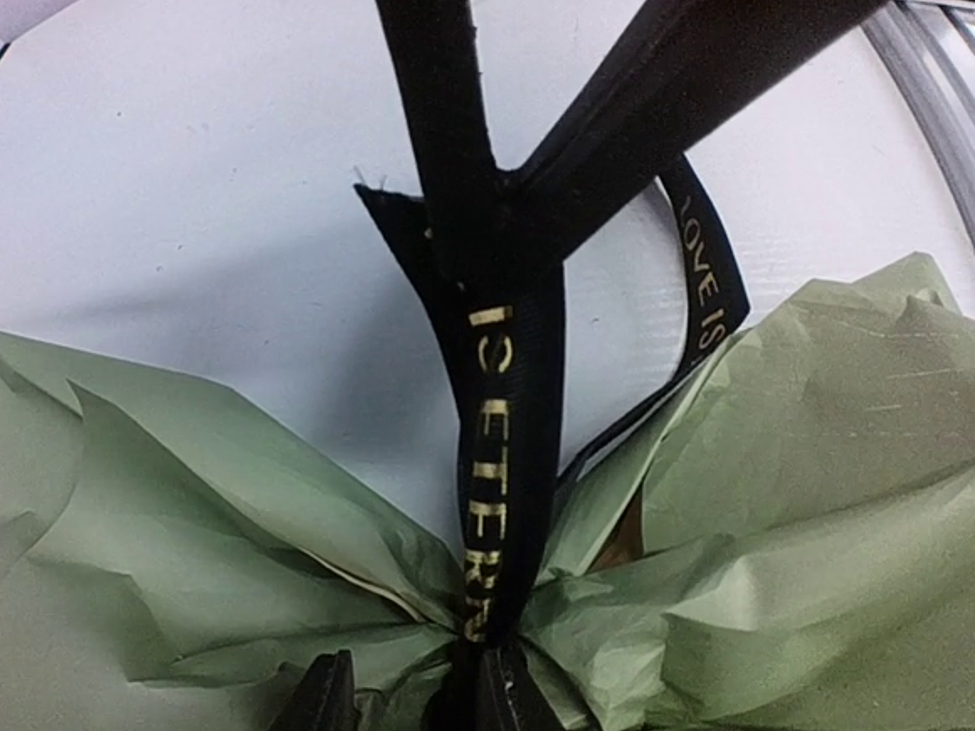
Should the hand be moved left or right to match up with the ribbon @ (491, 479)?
right
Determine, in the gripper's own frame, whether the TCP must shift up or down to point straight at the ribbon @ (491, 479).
up
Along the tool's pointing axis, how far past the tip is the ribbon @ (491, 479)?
approx. 0.014 m
